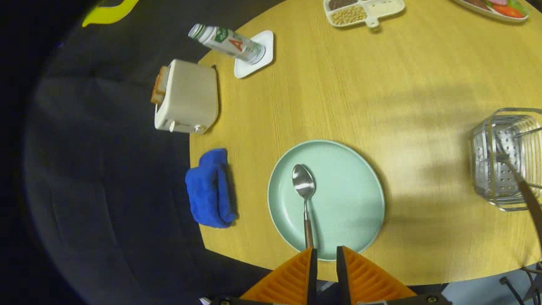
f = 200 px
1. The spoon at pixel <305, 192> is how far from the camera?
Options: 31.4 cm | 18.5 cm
31.4 cm
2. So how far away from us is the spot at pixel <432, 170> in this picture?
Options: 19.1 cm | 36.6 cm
19.1 cm
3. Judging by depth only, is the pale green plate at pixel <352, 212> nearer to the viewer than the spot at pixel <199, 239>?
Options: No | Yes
Yes
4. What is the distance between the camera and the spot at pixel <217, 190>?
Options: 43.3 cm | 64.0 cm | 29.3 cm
43.3 cm
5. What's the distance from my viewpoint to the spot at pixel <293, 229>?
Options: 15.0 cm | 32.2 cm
32.2 cm
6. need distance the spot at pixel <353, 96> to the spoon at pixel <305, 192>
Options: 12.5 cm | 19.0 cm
19.0 cm
